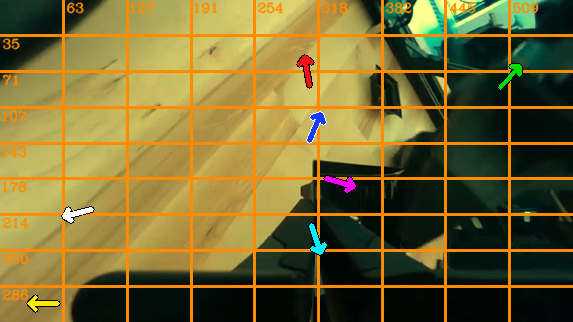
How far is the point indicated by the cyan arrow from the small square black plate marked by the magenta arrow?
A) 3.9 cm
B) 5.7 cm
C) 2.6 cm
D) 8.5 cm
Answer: A
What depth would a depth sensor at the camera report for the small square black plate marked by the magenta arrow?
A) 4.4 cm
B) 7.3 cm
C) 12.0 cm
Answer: C
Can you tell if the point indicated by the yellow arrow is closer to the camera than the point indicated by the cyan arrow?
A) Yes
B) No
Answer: B
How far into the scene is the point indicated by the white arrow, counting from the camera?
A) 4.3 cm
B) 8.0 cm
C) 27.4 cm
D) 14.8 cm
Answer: D
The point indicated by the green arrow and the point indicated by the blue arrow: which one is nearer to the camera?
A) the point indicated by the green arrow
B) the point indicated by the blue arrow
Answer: A
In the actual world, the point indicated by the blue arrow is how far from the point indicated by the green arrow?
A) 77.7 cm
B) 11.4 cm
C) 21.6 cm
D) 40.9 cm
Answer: C
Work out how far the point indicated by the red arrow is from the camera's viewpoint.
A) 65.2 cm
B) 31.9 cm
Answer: B
